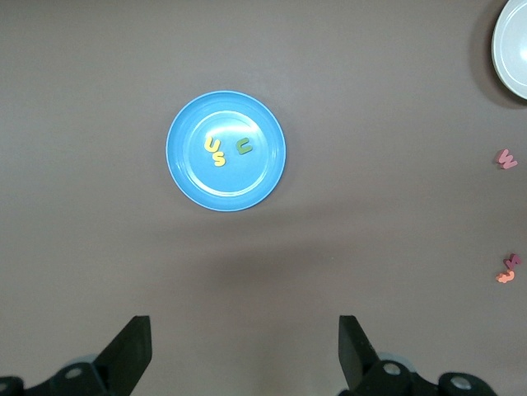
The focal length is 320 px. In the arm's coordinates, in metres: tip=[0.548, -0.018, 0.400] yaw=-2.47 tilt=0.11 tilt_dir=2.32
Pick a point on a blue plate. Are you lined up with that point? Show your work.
Blue plate: pixel (226, 143)
Going straight down, the gripper lands at: (258, 194)
Offset right in the picture ≈ -0.052 m
Offset up in the picture ≈ 0.085 m
Picture right, in the arm's axes = (cos(yaw), sin(yaw)) = (cos(-2.47), sin(-2.47)) = (-0.783, -0.622)
Picture up, in the arm's axes = (-sin(yaw), cos(yaw)) = (0.622, -0.783)
Move = offset right * picture right + offset up * picture up = -0.052 * (-0.783, -0.622) + 0.085 * (0.622, -0.783) = (0.094, -0.034) m
Goal = tip + move = (0.548, -0.018) + (0.094, -0.034) = (0.642, -0.052) m
Length of the move = sqrt(0.094^2 + (-0.034)^2) = 0.100 m
Lined up (within 0.02 m)? 0.100 >= 0.02, so no
